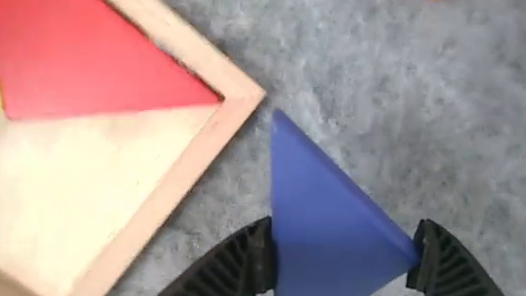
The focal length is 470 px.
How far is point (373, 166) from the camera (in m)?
0.192
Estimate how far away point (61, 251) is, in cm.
17.5
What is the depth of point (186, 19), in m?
0.173
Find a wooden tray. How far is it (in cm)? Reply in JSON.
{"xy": [58, 254], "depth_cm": 17.5}
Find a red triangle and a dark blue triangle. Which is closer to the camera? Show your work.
Red triangle: pixel (70, 60), depth ≈ 15.9 cm
Dark blue triangle: pixel (341, 249), depth ≈ 11.9 cm
Depths: 11.9 < 15.9
Closer: dark blue triangle
